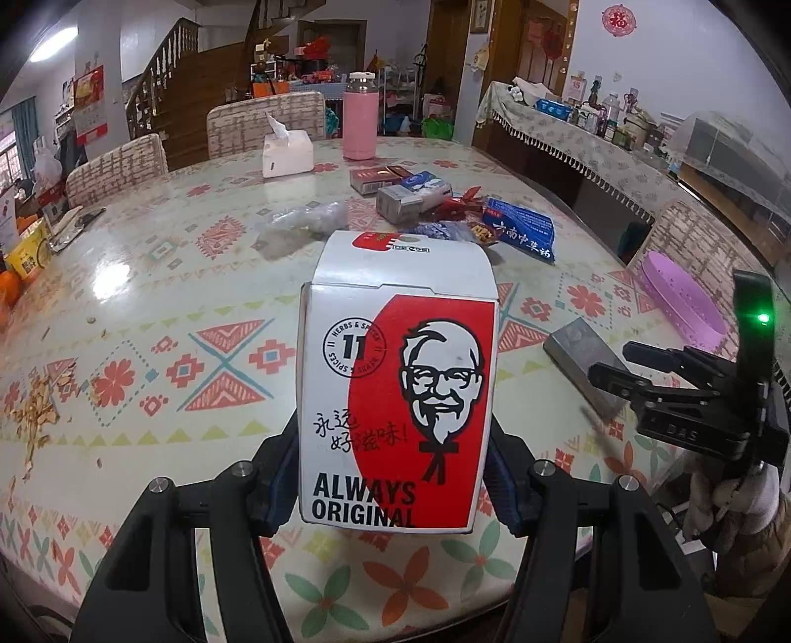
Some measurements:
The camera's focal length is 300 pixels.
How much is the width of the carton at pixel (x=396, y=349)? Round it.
~6 cm
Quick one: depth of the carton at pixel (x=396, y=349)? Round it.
~8 cm
